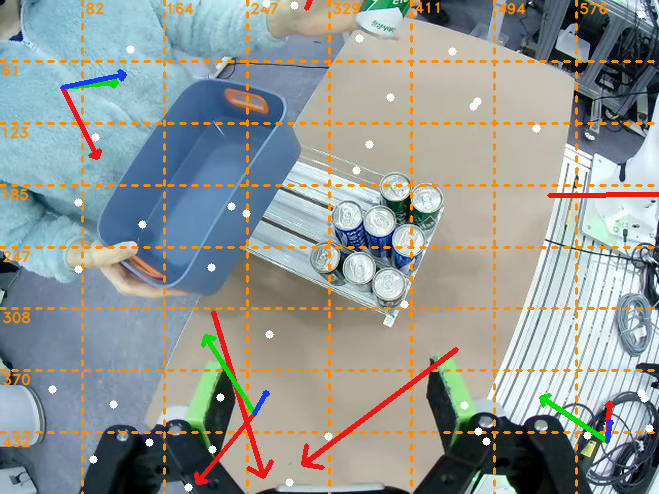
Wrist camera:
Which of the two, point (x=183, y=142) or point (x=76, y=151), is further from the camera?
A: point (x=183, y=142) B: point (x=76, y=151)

A

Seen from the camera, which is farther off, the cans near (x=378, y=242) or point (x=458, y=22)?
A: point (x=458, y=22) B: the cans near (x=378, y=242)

A

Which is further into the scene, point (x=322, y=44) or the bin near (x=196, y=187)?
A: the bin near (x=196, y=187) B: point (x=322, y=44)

B

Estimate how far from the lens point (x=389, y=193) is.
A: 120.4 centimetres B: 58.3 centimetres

B

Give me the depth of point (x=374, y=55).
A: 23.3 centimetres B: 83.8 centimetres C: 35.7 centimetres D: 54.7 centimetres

B

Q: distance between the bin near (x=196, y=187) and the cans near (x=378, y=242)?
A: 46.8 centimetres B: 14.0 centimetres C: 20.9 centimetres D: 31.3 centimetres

D

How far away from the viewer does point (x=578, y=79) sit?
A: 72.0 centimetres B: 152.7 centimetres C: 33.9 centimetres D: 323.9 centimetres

B

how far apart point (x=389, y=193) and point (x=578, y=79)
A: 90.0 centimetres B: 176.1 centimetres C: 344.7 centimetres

B

